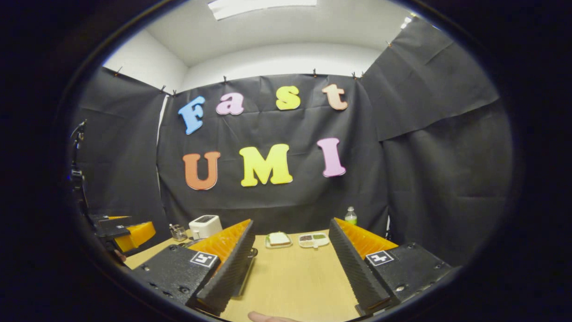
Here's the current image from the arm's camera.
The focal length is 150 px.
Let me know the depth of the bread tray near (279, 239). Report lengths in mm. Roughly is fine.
701 mm.
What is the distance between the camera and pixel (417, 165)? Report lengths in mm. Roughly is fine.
616 mm.
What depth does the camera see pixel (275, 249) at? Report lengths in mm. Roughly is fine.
646 mm.
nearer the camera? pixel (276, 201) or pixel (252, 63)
Pixel (276, 201).
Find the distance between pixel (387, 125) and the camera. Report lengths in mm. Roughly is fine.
858 mm.
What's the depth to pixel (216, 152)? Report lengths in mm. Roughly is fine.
1016 mm.
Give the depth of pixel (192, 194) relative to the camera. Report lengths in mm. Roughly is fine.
930 mm.
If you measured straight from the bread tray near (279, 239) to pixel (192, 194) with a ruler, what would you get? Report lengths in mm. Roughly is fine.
726 mm.
